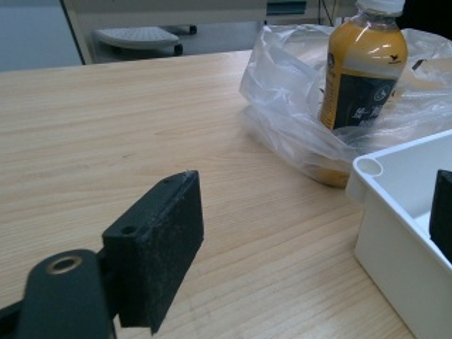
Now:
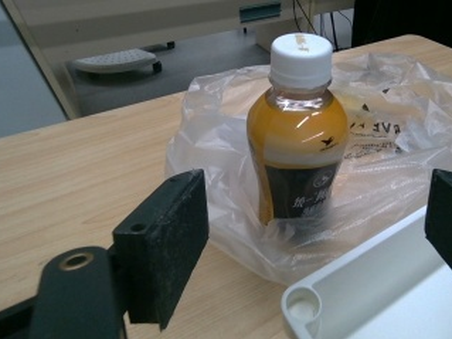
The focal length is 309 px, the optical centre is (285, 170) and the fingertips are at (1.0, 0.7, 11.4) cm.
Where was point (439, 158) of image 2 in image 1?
out of view
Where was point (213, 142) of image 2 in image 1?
[289, 67]
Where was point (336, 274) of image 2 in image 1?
[392, 156]
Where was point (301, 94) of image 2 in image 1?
[381, 16]
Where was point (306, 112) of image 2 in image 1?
[382, 32]
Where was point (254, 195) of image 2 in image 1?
[316, 112]
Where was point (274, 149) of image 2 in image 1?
[353, 58]
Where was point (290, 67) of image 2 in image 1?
out of view
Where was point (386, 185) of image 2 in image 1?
[428, 108]
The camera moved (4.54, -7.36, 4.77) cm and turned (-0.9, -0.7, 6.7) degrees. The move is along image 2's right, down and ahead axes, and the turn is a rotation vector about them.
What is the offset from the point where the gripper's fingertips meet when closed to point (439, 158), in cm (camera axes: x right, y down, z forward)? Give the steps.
Same point in image 1: out of view, so can't triangulate
Estimated depth ≈ 19.0 cm
Right of the camera = (x − centre x) × depth ÷ focal length = (439 − 285) × 19.0 ÷ 309 = 9.5 cm
Down from the camera = (y − centre y) × depth ÷ focal length = (158 − 170) × 19.0 ÷ 309 = -0.7 cm
From the fingertips = (right, down, depth) − fingertips = (9.5, -0.7, 19.0) − (1.0, 0.7, 11.4) = (8.5, -1.4, 7.6) cm
Is that point where the fingertips would close? no
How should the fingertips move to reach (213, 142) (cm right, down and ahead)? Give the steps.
Same point in image 1: (289, 67)
Lens distortion: small
Corrected for the turn = (289, 67) rotated by (0.9, 0.7, -6.7) degrees = (280, 62)
Shift in y = 62 − 142 = -80 px
Pixels from centre = 62 − 170 = -108 px
Depth = (focal length × move down − pixels from centre × move ahead) ÷ shift = (309 × (-7.36) − (-108) × 4.77) ÷ (-80) = (-2274.24 − (-515.16)) ÷ (-80) = -1759.08 ÷ (-80) = 22.0 cm
Right of the camera = (x − centre x) × depth ÷ focal length = (213 − 285) × 22.0 ÷ 309 = -5.1 cm
Down from the camera = (y − centre y) × depth ÷ focal length = (142 − 170) × 22.0 ÷ 309 = -2.0 cm
From the fingertips = (right, down, depth) − fingertips = (-5.1, -2.0, 22.0) − (1.0, 0.7, 11.4) = (-6.1, -2.7, 10.6) cm
Is that point where the fingertips would close? no
